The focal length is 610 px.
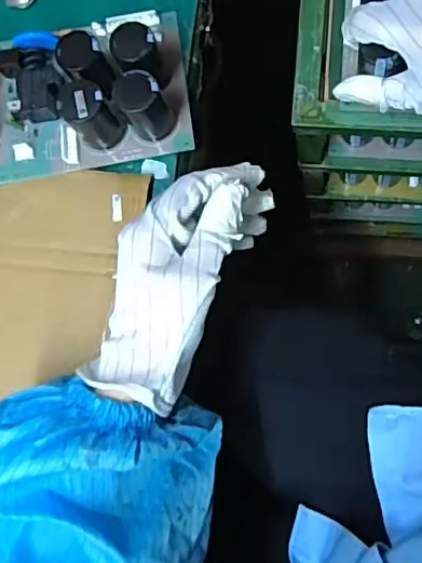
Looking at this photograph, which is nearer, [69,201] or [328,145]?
[69,201]

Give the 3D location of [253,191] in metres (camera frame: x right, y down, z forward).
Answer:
(0.028, -0.061, 0.395)

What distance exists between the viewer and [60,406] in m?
0.361

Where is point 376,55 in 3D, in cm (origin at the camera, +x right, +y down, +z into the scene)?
(10.5, -14.3, 35.7)

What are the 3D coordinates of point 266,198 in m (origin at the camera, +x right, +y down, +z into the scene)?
(0.037, -0.057, 0.400)

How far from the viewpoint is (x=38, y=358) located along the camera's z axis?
424mm

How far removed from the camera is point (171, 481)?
380 mm

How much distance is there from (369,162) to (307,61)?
0.140 m

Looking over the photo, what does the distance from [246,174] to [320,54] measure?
0.391 feet

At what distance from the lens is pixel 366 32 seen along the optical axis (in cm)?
34.7

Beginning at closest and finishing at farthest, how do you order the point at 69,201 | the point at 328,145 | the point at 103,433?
the point at 103,433
the point at 69,201
the point at 328,145

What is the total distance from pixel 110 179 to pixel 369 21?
0.204 m

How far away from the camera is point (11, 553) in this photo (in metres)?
0.366

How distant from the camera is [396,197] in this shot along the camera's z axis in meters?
0.641

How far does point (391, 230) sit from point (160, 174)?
548 mm

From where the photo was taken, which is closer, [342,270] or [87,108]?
[87,108]

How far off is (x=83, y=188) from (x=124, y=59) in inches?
3.68

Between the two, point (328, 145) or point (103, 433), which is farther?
point (328, 145)

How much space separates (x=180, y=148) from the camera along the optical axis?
421mm

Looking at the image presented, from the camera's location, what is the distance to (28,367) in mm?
426

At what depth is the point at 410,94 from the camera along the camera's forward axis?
358 millimetres

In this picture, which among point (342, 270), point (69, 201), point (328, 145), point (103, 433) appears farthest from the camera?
point (342, 270)

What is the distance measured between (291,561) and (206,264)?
29.0cm
